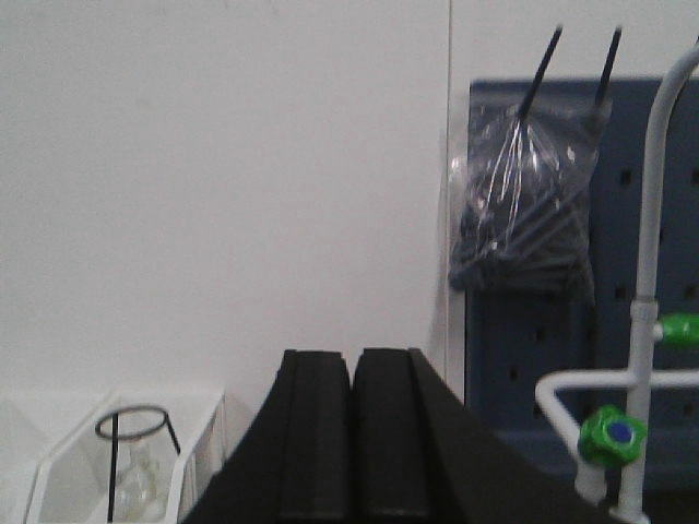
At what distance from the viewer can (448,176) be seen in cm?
73.1

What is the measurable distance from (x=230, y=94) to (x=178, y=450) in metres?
0.461

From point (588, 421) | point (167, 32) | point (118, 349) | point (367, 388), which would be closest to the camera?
point (367, 388)

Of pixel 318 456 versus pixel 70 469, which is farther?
pixel 70 469

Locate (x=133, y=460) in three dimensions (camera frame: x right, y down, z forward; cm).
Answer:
(-25.7, 25.8, 65.3)

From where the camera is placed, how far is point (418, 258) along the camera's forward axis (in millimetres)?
751

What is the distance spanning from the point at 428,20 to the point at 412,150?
0.168 m

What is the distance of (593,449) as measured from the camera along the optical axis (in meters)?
0.419

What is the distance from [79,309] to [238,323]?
0.220 m

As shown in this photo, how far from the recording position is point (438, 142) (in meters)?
0.732

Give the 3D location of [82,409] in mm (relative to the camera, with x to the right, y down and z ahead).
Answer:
(-373, 232, 766)

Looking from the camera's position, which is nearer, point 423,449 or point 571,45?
point 423,449

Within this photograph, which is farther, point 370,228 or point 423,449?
point 370,228

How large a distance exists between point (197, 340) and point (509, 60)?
570 mm

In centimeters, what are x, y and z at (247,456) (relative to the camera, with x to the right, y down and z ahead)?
(-1.5, 3.1, 8.1)

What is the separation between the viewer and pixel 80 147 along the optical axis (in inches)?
28.62

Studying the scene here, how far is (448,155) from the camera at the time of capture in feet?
2.382

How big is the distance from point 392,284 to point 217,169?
0.936 ft

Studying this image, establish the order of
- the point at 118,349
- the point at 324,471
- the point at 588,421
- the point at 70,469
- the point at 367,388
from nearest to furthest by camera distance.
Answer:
the point at 324,471, the point at 367,388, the point at 588,421, the point at 70,469, the point at 118,349

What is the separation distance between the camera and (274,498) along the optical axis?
71 mm

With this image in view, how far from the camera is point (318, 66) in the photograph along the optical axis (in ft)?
2.357

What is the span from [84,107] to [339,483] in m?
0.763

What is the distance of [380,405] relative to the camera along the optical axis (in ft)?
0.321
